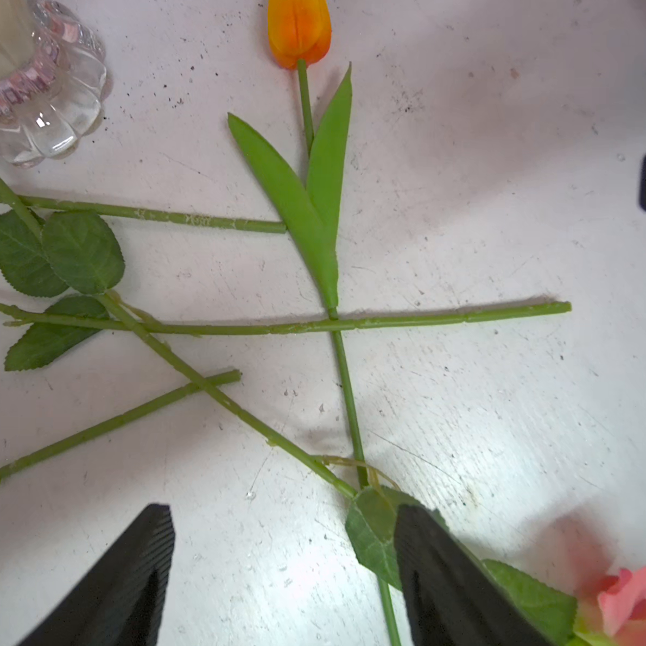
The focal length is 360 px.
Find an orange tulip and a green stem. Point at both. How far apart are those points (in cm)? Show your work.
Orange tulip: at (305, 35), depth ≈ 19.1 cm
Green stem: at (157, 403), depth ≈ 18.7 cm
Offset in the image plane ≈ 19.6 cm
Depth offset = 19.1 - 18.7 = 0.4 cm
Distance = √(offset in the image plane² + depth offset²) = √(19.6² + 0.4²) = 19.6 cm
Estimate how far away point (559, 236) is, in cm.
20.3
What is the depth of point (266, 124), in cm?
20.7
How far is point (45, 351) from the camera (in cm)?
18.4
